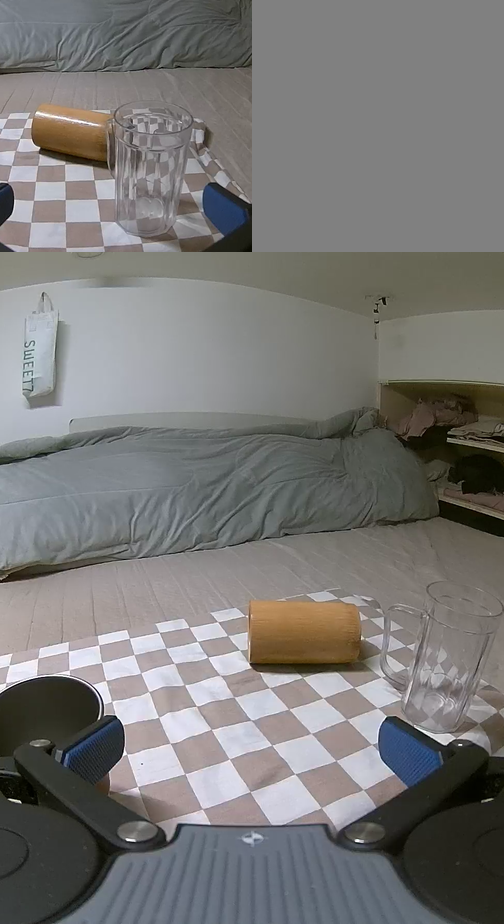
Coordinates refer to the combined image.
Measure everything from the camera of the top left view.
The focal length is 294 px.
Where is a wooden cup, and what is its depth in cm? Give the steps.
Location: (70, 130)
Edge pixels: (66, 155), (73, 108)
Size in the image = √((73 − 66)² + (155 − 108)²) = 48 px
Physical size ≈ 6.9 cm
Distance from the camera = focal length × physical size / size in the image = 294 × 6.9 / 48 = 42.3 cm
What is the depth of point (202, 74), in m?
1.070
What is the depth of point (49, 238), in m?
0.289
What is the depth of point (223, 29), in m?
1.184
